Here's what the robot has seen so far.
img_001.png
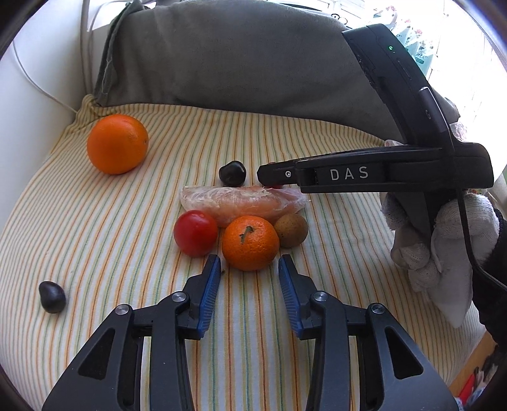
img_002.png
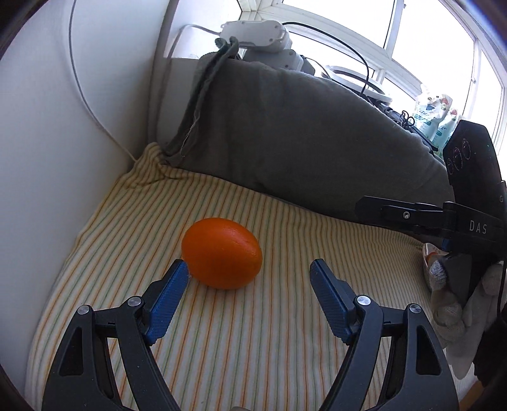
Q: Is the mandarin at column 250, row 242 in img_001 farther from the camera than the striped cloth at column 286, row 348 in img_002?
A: no
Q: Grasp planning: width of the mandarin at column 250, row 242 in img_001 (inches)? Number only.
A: 1.4
